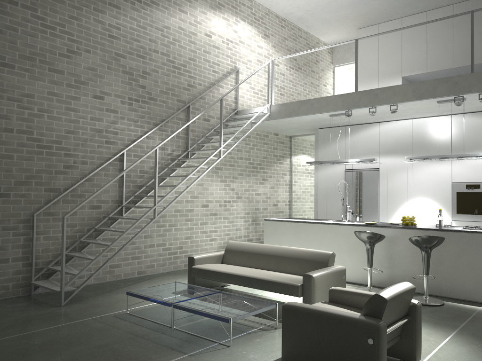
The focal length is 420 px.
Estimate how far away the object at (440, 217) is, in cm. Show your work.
Opposite edges: (439, 208), (440, 228)
True span ≈ 31.0 cm
Apparent span = √((440 − 439)² + (228 − 208)²) = 20 px
Distance from the camera = focal length × true span / apparent span = 420 × 31.0 / 20 = 651.0 cm
